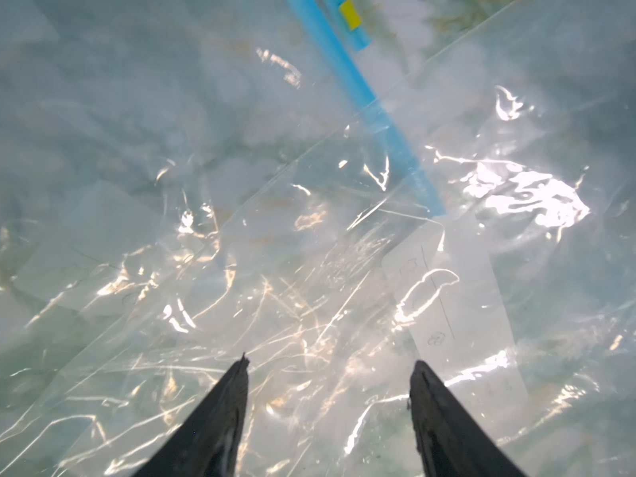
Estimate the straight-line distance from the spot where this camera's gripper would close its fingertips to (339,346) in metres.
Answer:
0.096

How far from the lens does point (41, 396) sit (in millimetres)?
147

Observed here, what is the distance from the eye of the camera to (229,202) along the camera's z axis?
0.510 feet

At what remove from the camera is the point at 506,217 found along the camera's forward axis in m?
0.213

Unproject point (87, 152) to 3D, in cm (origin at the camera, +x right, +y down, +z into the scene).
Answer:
(-11.4, -4.0, 13.4)

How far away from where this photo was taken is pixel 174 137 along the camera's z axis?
14.2 cm

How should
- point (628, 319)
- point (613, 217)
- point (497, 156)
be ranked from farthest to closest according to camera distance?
point (628, 319)
point (613, 217)
point (497, 156)

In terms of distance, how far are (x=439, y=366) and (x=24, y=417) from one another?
259 millimetres

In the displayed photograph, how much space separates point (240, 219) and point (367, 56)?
12.4cm

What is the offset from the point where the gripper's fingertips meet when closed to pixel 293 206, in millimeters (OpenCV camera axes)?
(-18, -64, 68)

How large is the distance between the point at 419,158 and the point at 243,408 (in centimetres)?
17.0

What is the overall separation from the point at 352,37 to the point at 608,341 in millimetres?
373

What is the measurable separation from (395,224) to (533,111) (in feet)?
0.480

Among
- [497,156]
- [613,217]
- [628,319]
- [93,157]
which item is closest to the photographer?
[93,157]

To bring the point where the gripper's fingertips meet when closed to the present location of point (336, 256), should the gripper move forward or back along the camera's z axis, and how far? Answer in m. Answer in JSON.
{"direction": "forward", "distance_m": 0.081}

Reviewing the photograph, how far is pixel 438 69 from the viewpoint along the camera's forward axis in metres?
0.177

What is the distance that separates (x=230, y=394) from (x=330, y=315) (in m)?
0.109

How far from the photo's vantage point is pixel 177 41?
135 millimetres

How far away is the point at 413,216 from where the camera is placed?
7.47 inches

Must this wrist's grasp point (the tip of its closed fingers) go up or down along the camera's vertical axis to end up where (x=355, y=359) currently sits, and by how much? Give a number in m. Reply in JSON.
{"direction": "down", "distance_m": 0.035}

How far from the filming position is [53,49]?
12.3cm

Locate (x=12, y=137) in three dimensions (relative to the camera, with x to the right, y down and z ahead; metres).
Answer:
(-0.141, -0.044, 0.125)

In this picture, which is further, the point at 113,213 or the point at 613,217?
the point at 613,217

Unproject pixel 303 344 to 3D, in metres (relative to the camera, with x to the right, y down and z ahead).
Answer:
(-0.009, 0.066, 0.183)

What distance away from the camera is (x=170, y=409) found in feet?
0.546

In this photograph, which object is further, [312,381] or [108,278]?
[312,381]
